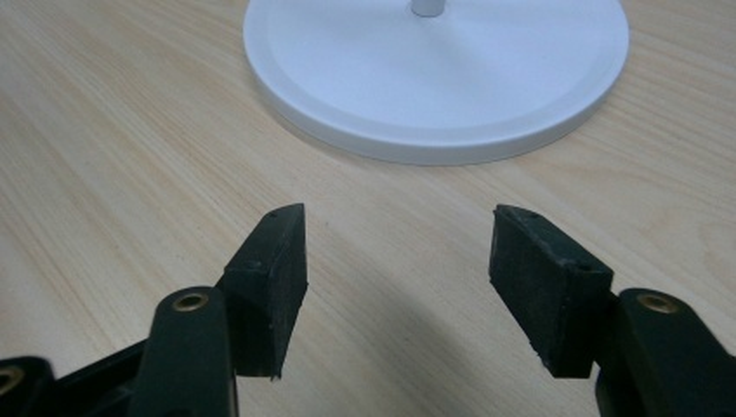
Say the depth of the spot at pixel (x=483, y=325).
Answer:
I'd say 13.1 cm.
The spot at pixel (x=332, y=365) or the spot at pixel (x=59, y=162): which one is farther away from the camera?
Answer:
The spot at pixel (x=59, y=162) is deeper.
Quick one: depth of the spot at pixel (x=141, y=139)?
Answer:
Somewhere near 18.2 cm.
